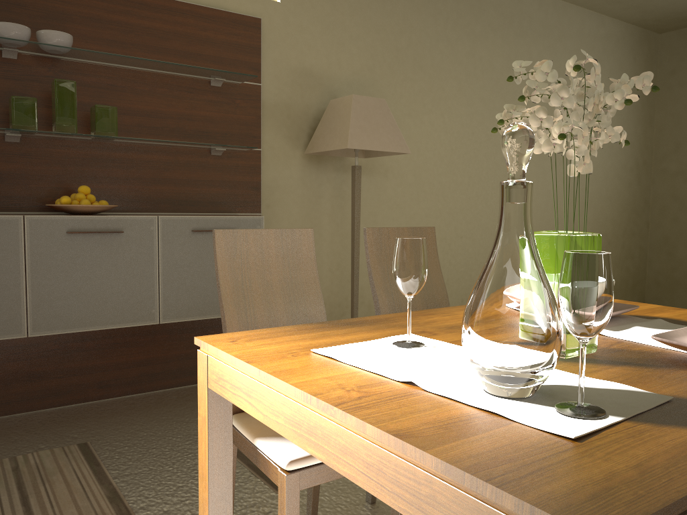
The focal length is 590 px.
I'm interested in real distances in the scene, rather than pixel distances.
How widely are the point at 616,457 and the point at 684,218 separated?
6.46 meters

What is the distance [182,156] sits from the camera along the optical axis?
137 inches

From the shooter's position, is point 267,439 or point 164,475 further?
point 164,475

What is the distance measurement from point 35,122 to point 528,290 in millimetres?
2716

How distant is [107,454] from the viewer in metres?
2.60

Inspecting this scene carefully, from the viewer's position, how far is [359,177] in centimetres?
385

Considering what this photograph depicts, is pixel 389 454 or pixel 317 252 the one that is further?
pixel 317 252

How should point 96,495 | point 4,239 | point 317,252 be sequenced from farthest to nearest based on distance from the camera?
1. point 317,252
2. point 4,239
3. point 96,495

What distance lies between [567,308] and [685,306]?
639cm

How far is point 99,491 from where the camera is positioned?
7.42 ft

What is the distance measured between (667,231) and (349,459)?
21.5 feet

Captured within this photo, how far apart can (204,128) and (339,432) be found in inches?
116

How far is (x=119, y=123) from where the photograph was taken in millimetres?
3260

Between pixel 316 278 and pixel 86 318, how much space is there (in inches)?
59.5

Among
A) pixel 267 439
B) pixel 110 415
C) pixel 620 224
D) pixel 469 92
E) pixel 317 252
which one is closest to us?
pixel 267 439

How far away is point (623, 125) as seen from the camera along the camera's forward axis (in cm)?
614

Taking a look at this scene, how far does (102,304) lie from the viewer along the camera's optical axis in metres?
2.95

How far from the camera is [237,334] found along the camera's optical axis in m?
1.38

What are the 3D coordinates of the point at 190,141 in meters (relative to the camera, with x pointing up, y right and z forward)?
(0.68, -0.90, 3.50)

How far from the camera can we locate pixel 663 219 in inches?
253

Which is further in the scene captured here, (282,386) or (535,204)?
(535,204)

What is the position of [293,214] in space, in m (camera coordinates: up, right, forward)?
(0.28, -0.33, 3.98)

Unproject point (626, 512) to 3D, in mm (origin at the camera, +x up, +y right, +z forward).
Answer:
(-251, 279, 585)
